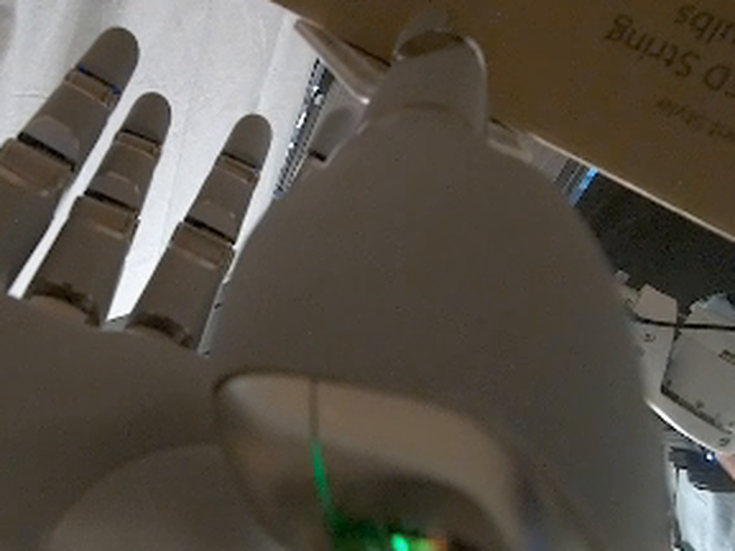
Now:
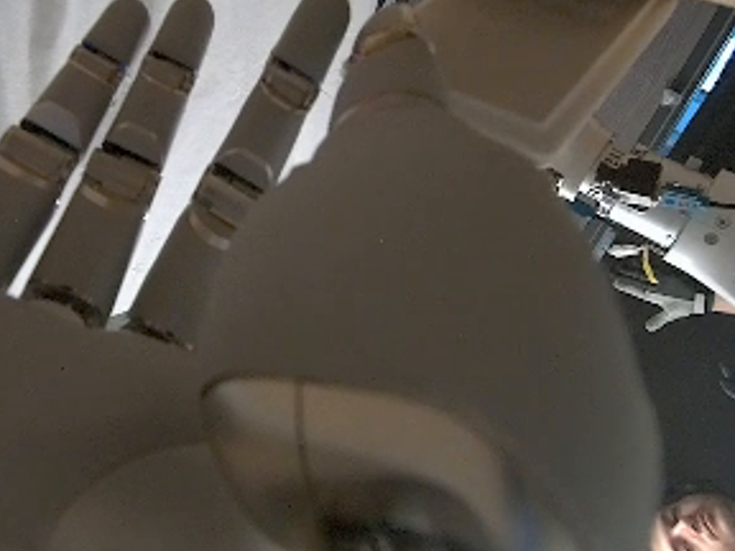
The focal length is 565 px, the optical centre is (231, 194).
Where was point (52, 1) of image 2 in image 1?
out of view
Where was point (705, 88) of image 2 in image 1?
hidden
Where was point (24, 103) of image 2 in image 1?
out of view
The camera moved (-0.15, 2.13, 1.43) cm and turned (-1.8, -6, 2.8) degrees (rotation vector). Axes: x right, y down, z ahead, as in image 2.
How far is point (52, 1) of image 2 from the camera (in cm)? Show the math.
Same point in image 1: out of view, so can't triangulate
Estimated depth ≈ 72.7 cm
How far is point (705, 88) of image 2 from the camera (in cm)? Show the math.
Same point in image 1: hidden, so can't triangulate
Estimated depth ≈ 165.2 cm
